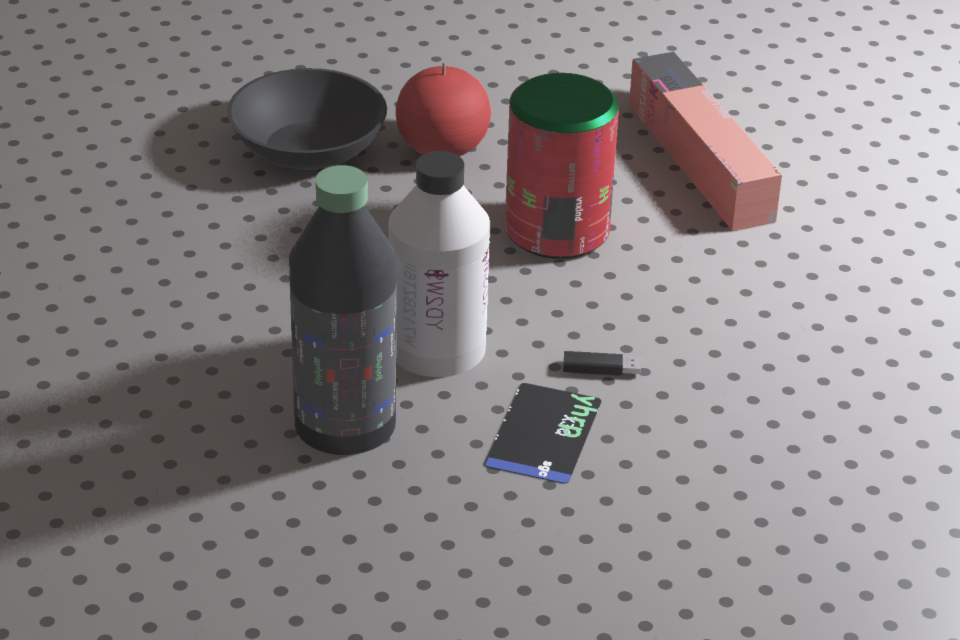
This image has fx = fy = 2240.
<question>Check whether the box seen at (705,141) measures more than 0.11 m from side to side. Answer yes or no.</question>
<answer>No</answer>
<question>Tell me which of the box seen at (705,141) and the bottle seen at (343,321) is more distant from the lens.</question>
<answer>The box.</answer>
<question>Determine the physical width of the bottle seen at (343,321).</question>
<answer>0.06 m or so.</answer>
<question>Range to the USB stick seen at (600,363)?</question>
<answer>Depth: 1.45 m.</answer>
